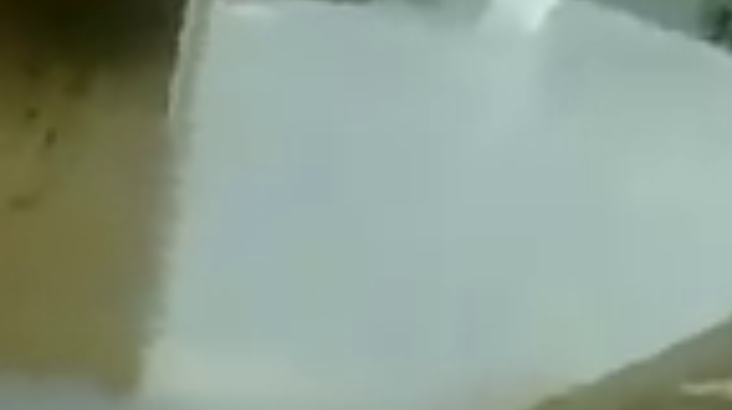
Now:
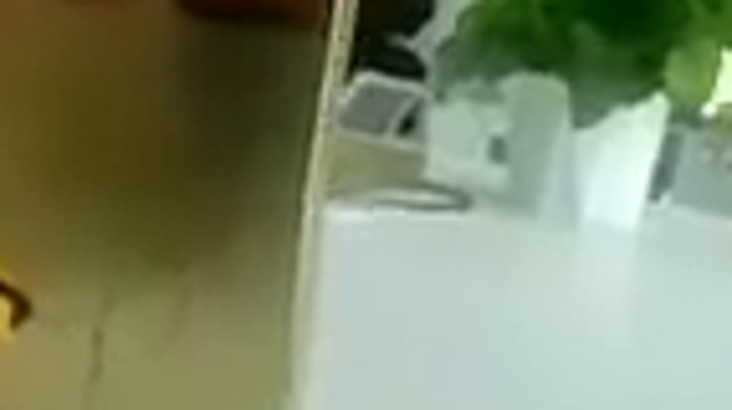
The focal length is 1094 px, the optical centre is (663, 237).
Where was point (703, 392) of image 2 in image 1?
[594, 236]
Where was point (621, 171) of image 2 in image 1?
out of view
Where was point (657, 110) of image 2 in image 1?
out of view
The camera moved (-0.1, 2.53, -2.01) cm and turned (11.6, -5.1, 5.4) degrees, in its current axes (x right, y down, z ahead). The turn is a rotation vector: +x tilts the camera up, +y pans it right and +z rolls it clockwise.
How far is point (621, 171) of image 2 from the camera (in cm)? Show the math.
Same point in image 1: out of view, so can't triangulate
Depth ≈ 101.3 cm
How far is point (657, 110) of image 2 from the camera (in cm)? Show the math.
Same point in image 1: out of view, so can't triangulate
Depth ≈ 102.7 cm
